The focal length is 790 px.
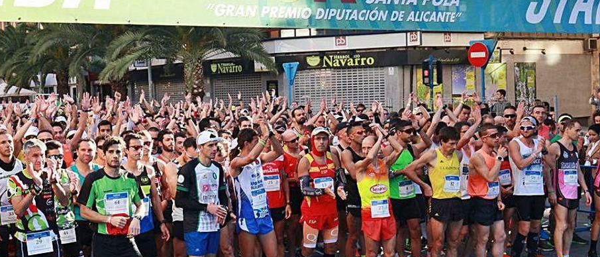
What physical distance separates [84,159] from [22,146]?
1.69m

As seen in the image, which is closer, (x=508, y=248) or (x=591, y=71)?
(x=508, y=248)

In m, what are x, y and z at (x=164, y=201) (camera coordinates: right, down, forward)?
(-1.37, 0.73, 7.89)

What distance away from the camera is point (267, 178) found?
27.9 ft

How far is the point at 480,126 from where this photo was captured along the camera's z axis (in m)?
8.58

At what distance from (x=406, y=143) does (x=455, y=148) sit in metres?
0.52

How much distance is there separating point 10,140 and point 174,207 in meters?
1.59

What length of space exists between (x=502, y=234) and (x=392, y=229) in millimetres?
1442

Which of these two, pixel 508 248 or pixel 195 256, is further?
pixel 508 248

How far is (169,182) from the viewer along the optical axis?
24.6 feet

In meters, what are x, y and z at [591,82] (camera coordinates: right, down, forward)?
(13.36, -2.11, 36.80)

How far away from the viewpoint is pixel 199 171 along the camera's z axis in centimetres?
693

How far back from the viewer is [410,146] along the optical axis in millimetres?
8862

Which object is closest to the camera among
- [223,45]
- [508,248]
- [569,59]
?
[508,248]

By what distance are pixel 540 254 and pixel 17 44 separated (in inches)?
1122

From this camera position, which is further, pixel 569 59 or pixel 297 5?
pixel 569 59

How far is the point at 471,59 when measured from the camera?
16.1 meters

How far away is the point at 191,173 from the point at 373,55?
27932mm

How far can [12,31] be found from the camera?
1332 inches

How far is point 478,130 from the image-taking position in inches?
353

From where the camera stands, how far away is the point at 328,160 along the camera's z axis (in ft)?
26.3

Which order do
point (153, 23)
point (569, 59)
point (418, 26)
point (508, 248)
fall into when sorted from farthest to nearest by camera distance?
point (569, 59)
point (508, 248)
point (418, 26)
point (153, 23)

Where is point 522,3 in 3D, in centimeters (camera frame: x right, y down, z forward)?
(247, -139, 892)
